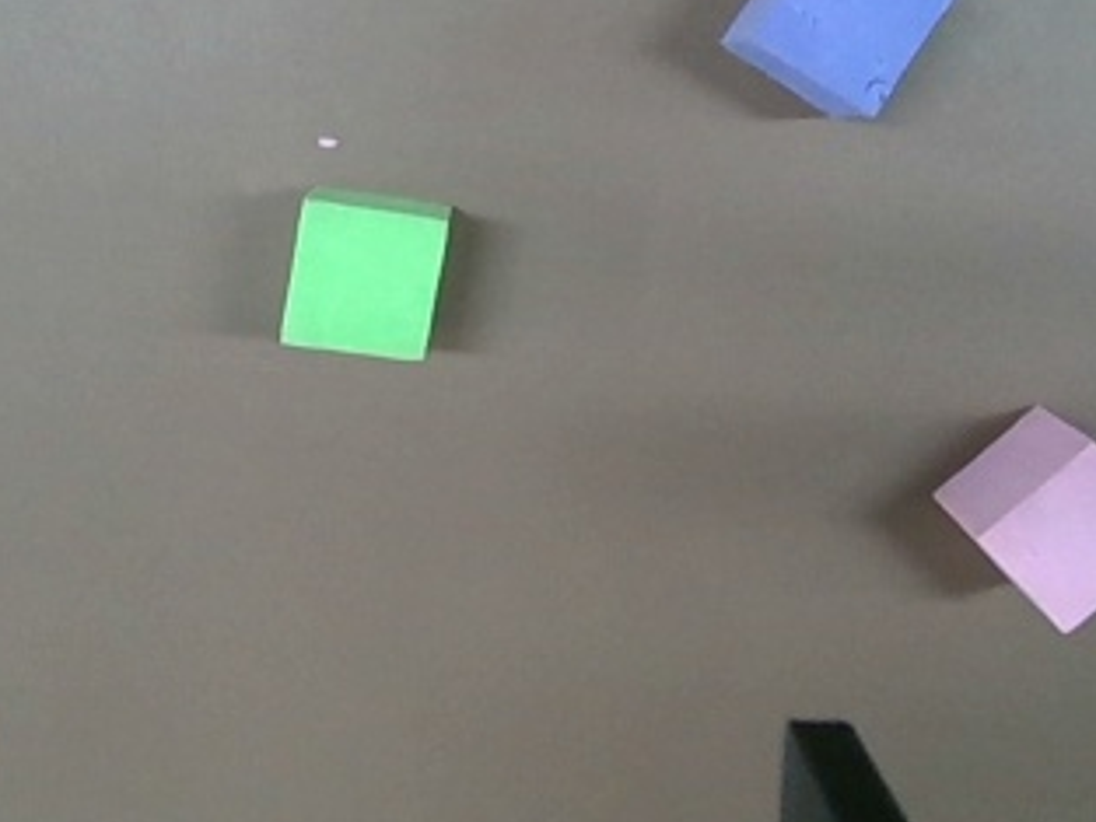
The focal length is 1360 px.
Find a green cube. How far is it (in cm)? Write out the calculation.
Location: (369, 253)
Opposite edges: (353, 351), (379, 196)
Apparent span = sqrt((379 - 353)^2 + (351 - 196)^2) = 157 px
True span: about 6.4 cm
Depth = focal length * true span / apparent span = 1360 * 6.4 / 157 = 55.4 cm
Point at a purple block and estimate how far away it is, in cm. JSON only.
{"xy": [852, 1], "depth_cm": 52.7}
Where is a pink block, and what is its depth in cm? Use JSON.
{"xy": [1045, 505], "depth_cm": 55.9}
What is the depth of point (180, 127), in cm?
59.6
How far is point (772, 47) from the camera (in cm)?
53.2
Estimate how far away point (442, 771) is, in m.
0.64
